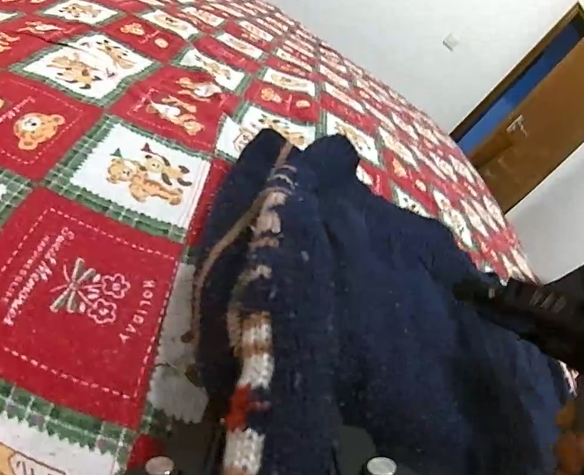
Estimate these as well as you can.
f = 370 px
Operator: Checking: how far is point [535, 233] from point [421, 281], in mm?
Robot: ~2779 mm
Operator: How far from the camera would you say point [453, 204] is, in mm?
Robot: ~551 mm
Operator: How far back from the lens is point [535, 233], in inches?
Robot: ~92.3 in
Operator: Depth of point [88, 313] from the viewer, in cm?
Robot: ~12.2 cm
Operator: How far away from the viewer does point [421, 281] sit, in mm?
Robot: ~220 mm
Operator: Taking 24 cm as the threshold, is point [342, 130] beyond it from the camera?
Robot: Yes
